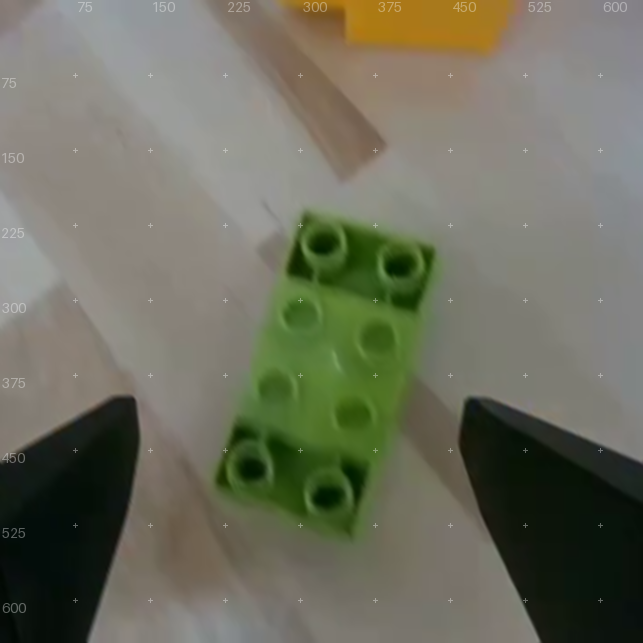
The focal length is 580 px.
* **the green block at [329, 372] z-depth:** 12 cm
